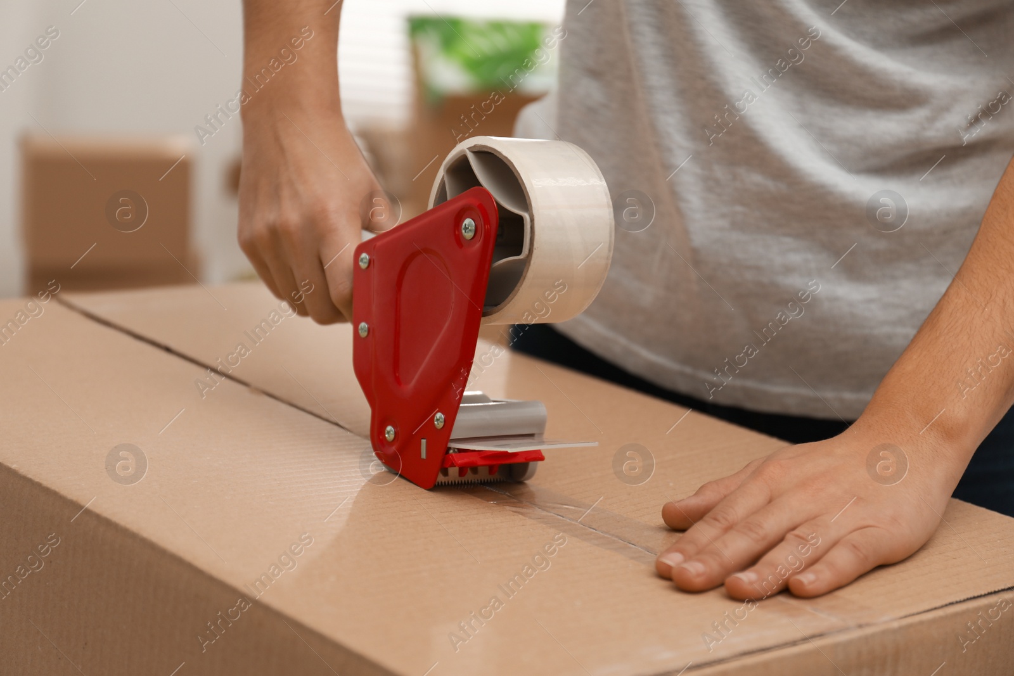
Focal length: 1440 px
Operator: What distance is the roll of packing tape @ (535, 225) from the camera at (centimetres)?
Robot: About 83.1 cm from the camera.
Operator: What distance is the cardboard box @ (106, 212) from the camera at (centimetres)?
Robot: About 239.5 cm from the camera.
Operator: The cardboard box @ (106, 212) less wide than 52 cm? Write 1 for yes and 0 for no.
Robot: 1
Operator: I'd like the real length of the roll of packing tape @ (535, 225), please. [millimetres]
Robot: Somewhere around 114 mm.
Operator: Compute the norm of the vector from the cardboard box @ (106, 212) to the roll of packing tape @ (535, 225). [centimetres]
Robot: It's about 171.4 cm.
